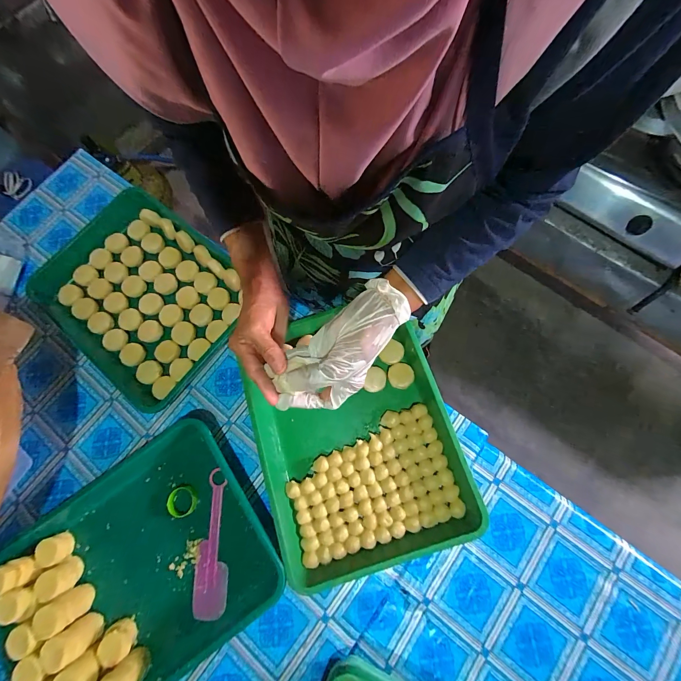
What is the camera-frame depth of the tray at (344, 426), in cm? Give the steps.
Edges: (242, 368), (304, 595)
True size across the view ≈ 35.3 cm
Apparent size = √((304 − 242)² + (595 − 368)²) = 235 px
Focal length ≈ 310 px
Distance from the camera = focal length × true size ÷ apparent size = 310 × 35.3 ÷ 235 = 46.6 cm
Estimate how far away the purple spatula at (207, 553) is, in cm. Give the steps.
Edges: (219, 468), (207, 621)
True size across the view ≈ 22.7 cm
Apparent size = √((219 − 207)² + (621 − 468)²) = 153 px
Distance from the camera = focal length × true size ÷ apparent size = 310 × 22.7 ÷ 153 = 46.0 cm
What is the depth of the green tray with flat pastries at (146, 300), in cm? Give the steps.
Edges: (81, 229), (207, 357)
True size across the view ≈ 32.3 cm
Apparent size = √((207 − 81)² + (357 − 229)²) = 180 px
Distance from the camera = focal length × true size ÷ apparent size = 310 × 32.3 ÷ 180 = 55.6 cm
